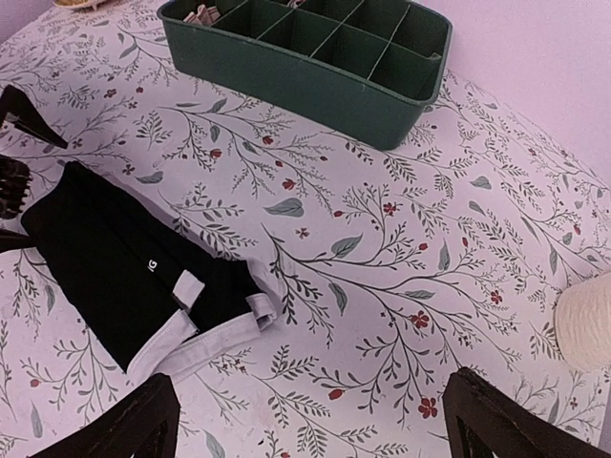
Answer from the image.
Ignoring sideways offset, the underwear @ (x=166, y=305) is ahead of the fingertips along the gripper's pointing direction by 11 centimetres.
The left/right displacement of the underwear relative to the tool tip is 10 centimetres left.
